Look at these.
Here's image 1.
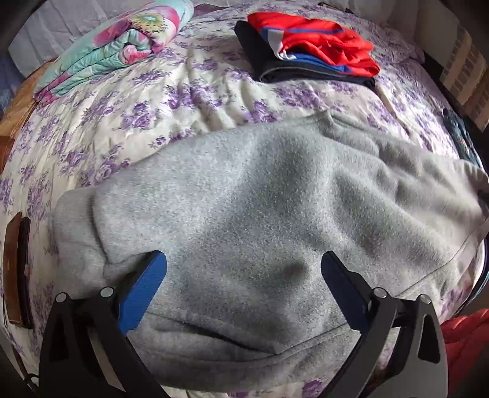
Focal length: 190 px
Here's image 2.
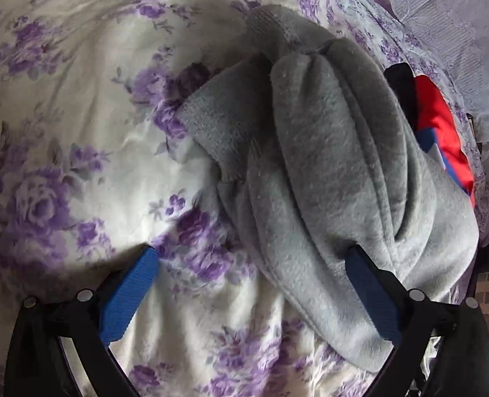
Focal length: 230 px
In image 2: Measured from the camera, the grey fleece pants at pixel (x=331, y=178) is 3.3 inches away.
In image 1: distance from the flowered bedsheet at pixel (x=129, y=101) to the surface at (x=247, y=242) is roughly 9.0 inches
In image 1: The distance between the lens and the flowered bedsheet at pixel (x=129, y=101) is 7.4 inches.
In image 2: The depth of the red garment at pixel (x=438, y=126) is 7.0 inches.
